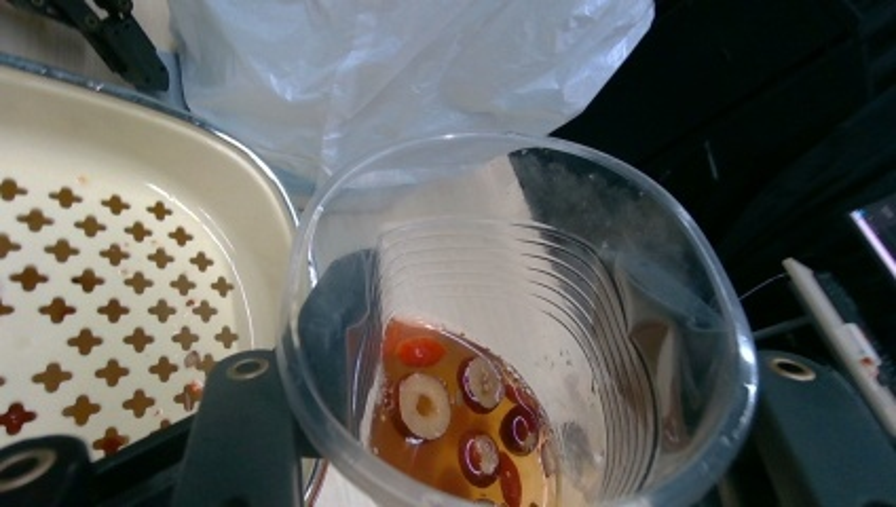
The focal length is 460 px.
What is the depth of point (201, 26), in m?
0.221
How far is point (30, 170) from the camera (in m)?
0.137
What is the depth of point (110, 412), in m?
0.123
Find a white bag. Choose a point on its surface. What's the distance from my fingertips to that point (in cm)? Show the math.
Where the fingertips would meet: pixel (483, 279), depth: about 11.2 cm
White bag: pixel (324, 79), depth: about 21.7 cm
Forward = object depth - fingertip depth = 21.7 - 11.2 = 10.5 cm
Right of the fingertips: about -6.7 cm
Down from the fingertips: about -8.9 cm
Straight-line distance = sqrt(forward^2 + right^2 + down^2) = sqrt(10.5^2 + (-6.7)^2 + (-8.9)^2) = 15.3 cm
